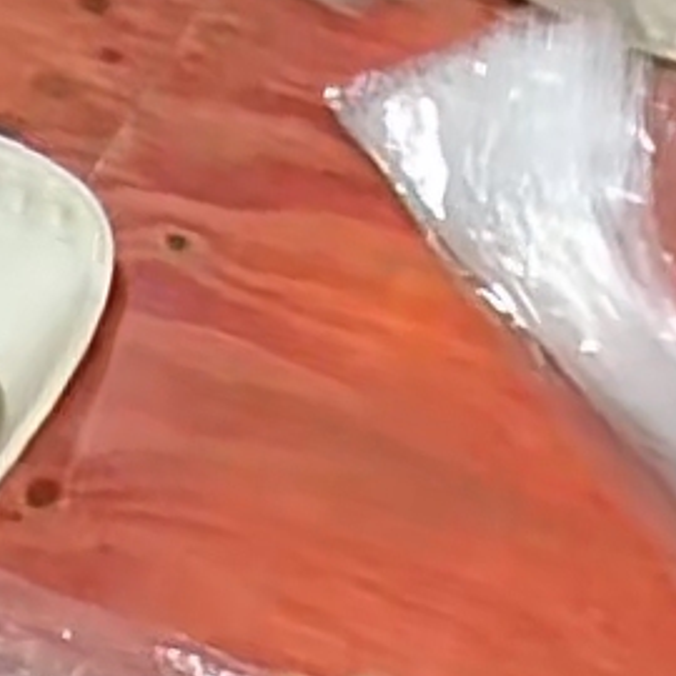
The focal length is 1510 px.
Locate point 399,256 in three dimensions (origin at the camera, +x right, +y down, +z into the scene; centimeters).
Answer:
(2.6, -3.4, 64.3)

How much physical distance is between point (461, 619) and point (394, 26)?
315 millimetres

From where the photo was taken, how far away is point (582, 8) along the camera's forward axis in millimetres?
708

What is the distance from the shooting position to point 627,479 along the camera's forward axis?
1.860 ft

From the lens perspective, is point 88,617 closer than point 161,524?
Yes

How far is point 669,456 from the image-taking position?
577mm

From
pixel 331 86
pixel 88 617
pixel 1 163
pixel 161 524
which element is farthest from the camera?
pixel 331 86

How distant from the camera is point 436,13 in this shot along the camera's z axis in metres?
0.732

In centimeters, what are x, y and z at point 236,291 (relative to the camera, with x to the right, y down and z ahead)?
(-4.2, -1.9, 63.1)

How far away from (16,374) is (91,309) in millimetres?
52

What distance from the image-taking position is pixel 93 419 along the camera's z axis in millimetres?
588

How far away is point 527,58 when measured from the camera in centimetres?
68.5

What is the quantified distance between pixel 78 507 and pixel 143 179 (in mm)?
168

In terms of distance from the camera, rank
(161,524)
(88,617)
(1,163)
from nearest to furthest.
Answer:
1. (88,617)
2. (161,524)
3. (1,163)

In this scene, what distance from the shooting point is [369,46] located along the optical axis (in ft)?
2.366

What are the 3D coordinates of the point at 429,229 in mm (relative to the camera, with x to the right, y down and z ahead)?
(38, -45, 647)

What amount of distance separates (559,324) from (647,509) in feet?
0.299

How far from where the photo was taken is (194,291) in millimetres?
630

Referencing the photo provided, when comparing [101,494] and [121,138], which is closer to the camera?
[101,494]

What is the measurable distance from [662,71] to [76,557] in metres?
0.346

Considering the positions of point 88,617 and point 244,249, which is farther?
point 244,249

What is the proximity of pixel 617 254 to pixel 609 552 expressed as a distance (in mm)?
143

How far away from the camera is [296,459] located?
0.580 metres
